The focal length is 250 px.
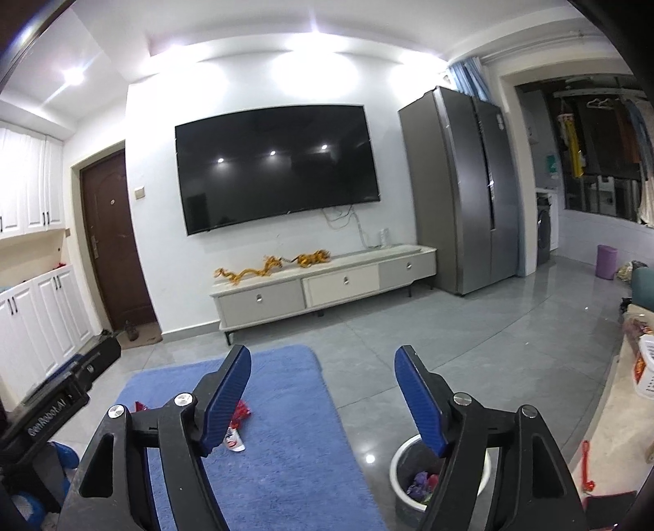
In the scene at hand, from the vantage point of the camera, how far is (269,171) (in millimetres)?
1693

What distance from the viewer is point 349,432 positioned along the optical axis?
0.871m

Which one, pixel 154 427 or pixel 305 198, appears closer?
pixel 154 427

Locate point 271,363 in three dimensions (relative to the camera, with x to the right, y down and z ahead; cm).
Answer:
(-13.4, 20.4, 61.7)

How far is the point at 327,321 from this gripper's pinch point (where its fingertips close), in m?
1.759

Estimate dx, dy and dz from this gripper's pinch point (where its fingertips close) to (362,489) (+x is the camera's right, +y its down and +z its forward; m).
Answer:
(0.055, 0.253, 0.134)

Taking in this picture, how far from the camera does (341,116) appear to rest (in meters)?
1.717

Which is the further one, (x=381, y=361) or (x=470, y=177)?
(x=470, y=177)

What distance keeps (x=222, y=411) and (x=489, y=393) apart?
1204 millimetres

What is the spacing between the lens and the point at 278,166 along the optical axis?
1704 mm

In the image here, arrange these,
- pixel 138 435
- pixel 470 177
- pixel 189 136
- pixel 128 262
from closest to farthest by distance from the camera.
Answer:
pixel 138 435
pixel 189 136
pixel 470 177
pixel 128 262

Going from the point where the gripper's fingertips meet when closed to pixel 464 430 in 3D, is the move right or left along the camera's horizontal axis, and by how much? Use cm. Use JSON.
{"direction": "right", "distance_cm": 4.4}

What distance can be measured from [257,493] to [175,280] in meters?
1.844

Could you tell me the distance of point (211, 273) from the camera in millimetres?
1807

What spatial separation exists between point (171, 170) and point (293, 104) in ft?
3.613

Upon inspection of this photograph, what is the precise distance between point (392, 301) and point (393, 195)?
951 mm

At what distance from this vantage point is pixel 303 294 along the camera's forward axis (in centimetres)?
178.0

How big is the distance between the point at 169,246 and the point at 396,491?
1.987 metres

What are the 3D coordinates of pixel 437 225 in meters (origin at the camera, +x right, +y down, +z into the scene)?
(0.973, -0.501, 1.942)

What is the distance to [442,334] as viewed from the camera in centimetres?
144.3

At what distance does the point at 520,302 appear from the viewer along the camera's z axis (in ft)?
5.180

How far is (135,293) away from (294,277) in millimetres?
1849

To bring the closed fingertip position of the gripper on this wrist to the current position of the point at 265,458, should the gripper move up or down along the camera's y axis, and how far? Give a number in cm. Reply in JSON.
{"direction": "down", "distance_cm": 25.2}

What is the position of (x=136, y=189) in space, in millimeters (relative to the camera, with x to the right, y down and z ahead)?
(-1461, -742, 1459)

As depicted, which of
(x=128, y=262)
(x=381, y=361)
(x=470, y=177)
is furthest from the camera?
(x=128, y=262)

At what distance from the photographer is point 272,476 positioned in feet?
0.984

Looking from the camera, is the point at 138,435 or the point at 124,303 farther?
the point at 124,303
